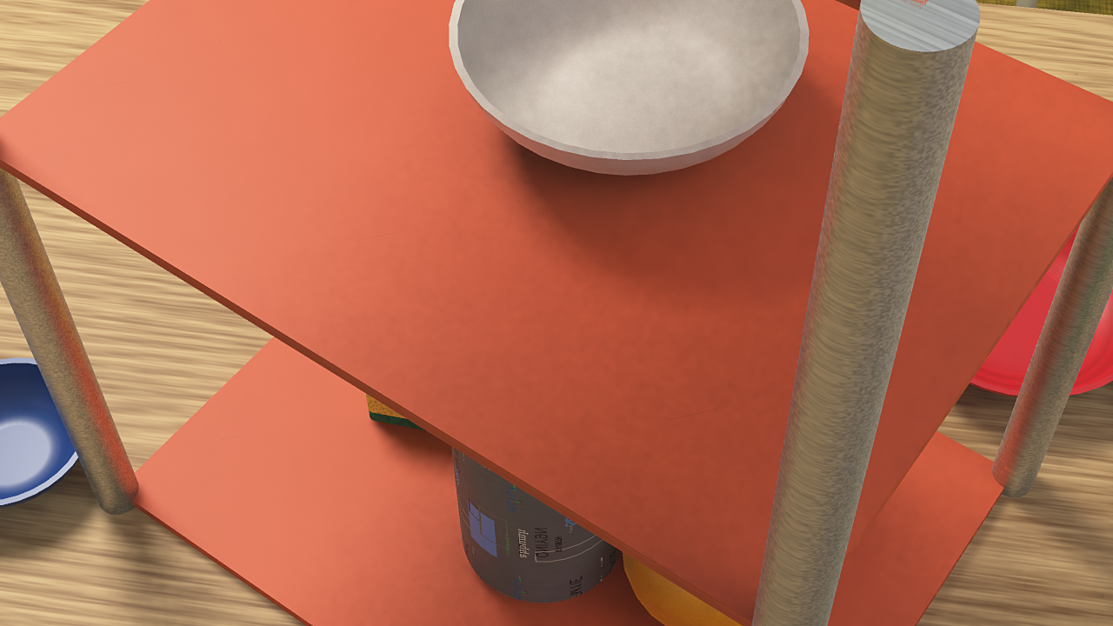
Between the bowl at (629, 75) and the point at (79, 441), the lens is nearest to the bowl at (629, 75).
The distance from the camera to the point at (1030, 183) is 569mm.
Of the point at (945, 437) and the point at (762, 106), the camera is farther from the point at (945, 437).
